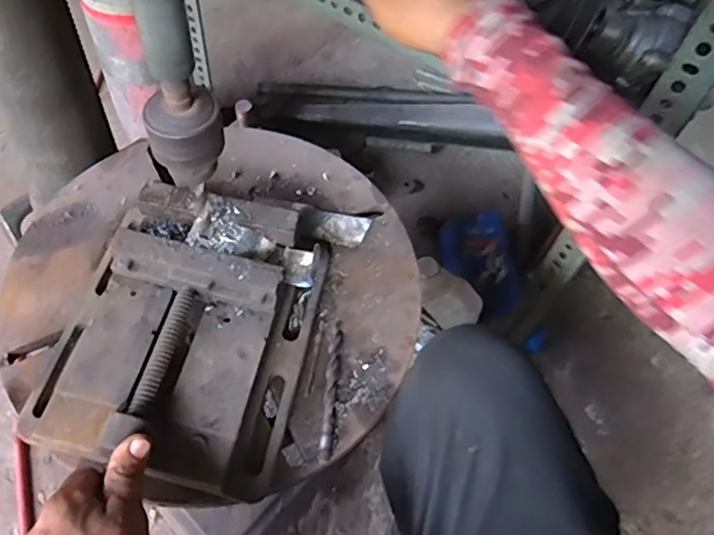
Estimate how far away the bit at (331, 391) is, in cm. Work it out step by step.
Opposite edges: (336, 319), (325, 463)
True size ≈ 12.3 cm
Size in pixels = √((336 − 325)² + (463 − 319)²) = 144 px
Focal length ≈ 600 px
Distance from the camera = focal length × true size / size in pixels = 600 × 12.3 / 144 = 51.2 cm
